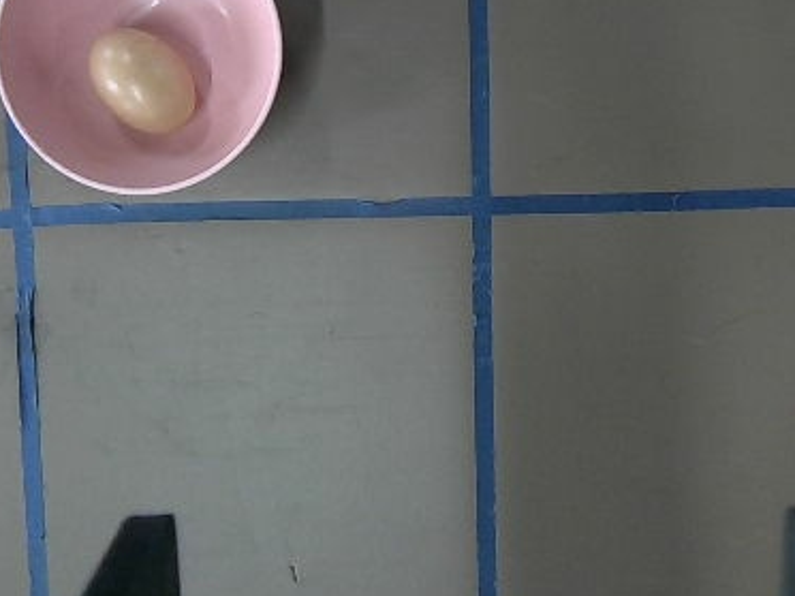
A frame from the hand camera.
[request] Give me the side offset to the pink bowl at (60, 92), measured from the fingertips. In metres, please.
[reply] Left by 0.180 m
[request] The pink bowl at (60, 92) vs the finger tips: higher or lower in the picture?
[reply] Higher
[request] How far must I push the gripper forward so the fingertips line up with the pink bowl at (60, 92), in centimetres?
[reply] Approx. 34.1 cm
